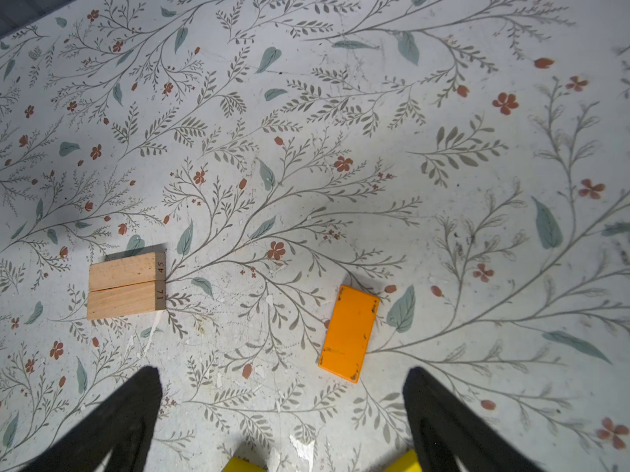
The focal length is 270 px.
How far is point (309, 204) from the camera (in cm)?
22.8
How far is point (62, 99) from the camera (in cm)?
33.7
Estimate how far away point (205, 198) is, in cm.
25.6
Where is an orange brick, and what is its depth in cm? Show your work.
Position in the image: (350, 333)
Endpoints: (328, 328), (369, 340)
Size in pixels = √((369 - 328)² + (340 - 328)²) = 43 px
Actual size ≈ 2.9 cm
Distance from the camera = focal length × actual size / size in pixels = 270 × 2.9 / 43 = 18.2 cm
